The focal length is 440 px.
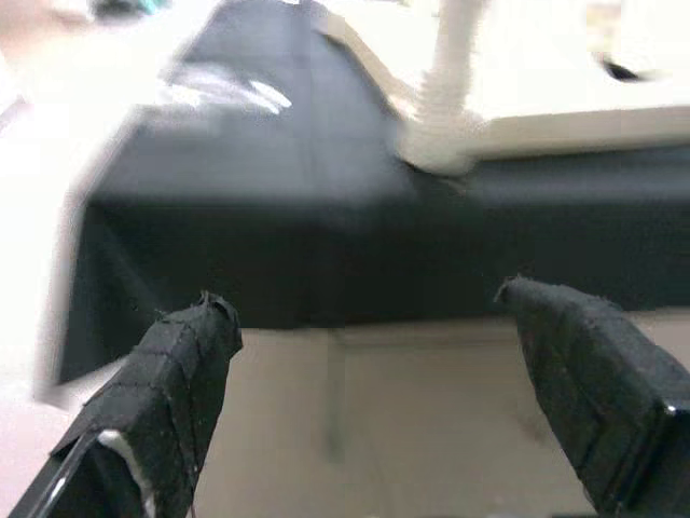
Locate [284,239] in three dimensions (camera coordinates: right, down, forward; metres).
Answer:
(-0.041, -0.012, 0.266)

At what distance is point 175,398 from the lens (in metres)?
0.070

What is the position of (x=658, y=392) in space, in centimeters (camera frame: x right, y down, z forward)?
(4.2, 1.8, 6.0)

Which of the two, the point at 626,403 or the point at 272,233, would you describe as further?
the point at 272,233

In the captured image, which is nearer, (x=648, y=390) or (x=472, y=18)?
(x=648, y=390)

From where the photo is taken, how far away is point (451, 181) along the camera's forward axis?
0.312 meters

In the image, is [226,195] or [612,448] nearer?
[612,448]

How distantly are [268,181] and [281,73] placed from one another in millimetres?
219

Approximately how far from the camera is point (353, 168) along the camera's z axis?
0.314 meters

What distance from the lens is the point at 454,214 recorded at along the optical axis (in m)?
0.288

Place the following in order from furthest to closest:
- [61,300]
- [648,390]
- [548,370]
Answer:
[61,300] → [548,370] → [648,390]

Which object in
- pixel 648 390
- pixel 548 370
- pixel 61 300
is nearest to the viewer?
pixel 648 390

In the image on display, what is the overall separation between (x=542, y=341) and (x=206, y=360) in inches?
2.62

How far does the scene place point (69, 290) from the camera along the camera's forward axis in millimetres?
250

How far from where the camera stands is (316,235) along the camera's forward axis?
0.269 meters

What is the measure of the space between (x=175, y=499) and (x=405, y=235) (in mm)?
217

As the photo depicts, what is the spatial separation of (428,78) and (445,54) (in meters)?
0.018

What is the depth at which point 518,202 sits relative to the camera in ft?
0.992

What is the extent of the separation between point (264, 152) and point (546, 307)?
27.3cm

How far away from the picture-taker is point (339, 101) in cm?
40.4

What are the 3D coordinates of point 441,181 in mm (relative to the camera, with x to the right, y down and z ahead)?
(64, -55, 312)

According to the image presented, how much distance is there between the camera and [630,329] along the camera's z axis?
0.240 feet
